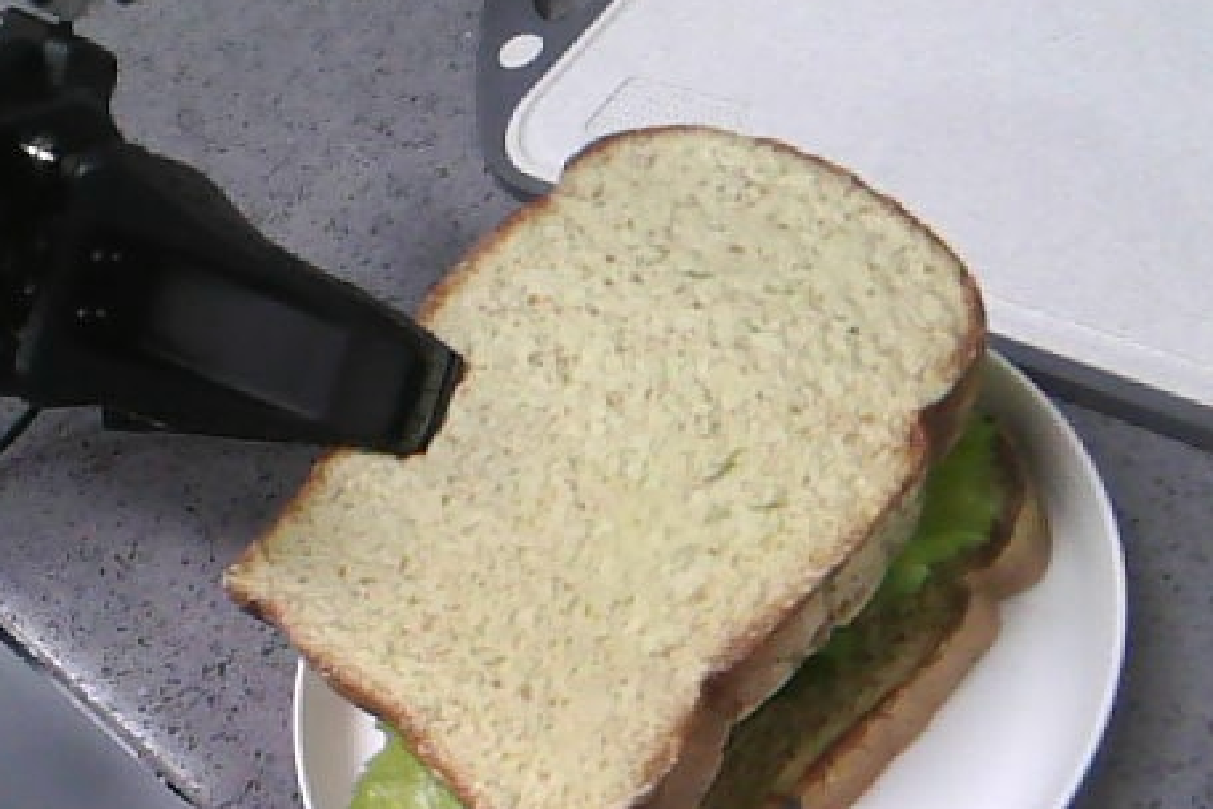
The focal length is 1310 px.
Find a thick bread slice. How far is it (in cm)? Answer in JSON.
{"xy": [719, 344], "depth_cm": 25.6}
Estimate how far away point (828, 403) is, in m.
0.238
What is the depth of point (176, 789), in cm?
34.4
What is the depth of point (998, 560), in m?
0.263
